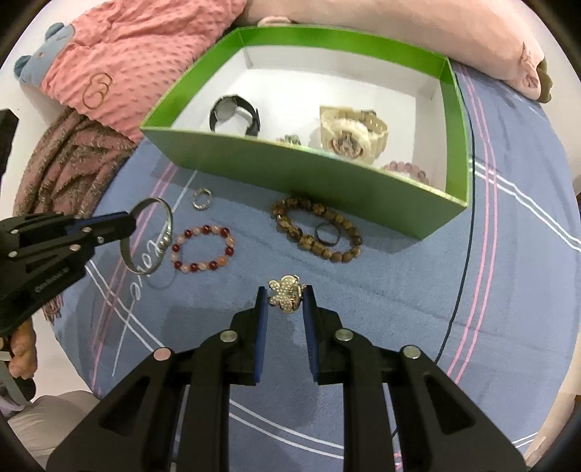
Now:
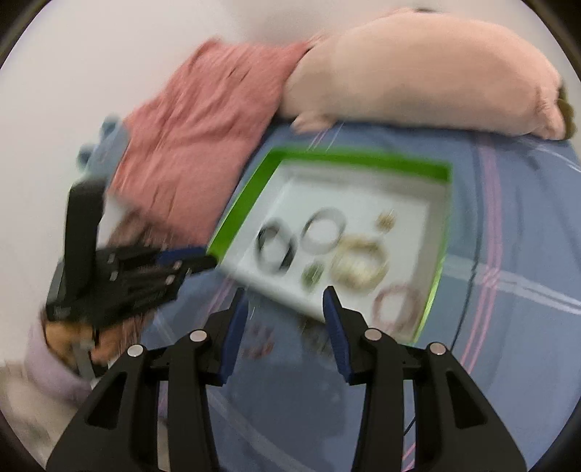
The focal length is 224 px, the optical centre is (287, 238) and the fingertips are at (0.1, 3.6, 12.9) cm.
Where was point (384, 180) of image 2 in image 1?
[369, 71]
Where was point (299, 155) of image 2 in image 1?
[266, 38]
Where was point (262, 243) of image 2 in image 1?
[216, 122]
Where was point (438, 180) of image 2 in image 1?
[430, 76]
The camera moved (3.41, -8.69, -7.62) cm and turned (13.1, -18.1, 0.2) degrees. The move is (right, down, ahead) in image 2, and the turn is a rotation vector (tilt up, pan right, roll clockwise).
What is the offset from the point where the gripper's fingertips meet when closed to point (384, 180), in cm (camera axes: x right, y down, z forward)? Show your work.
Same point in image 1: (369, 71)
Lens distortion: too large to triangulate
Depth ~ 28.5 cm
Right of the camera ~ 13.5 cm
Down from the camera ~ -8.0 cm
Offset = (right, down, depth) - fingertips = (13.5, -8.0, 28.5) - (0.1, 3.6, 12.9) = (13.4, -11.6, 15.6) cm
Between the fingers? no
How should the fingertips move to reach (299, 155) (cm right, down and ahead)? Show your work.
Same point in image 1: (266, 38)
Lens distortion: too large to triangulate
Depth ~ 32.7 cm
Right of the camera ~ 1.8 cm
Down from the camera ~ -12.7 cm
Offset = (right, down, depth) - fingertips = (1.8, -12.7, 32.7) - (0.1, 3.6, 12.9) = (1.7, -16.3, 19.8) cm
Between the fingers? no
